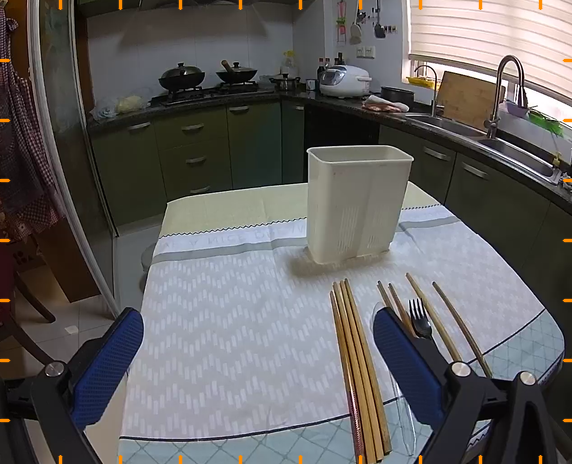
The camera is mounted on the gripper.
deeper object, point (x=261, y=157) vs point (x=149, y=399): point (x=261, y=157)
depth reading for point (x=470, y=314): 316 millimetres
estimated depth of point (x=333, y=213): 359 millimetres
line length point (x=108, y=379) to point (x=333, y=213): 322 millimetres
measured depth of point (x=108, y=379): 69 millimetres
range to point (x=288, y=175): 2038 millimetres
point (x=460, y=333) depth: 292 millimetres
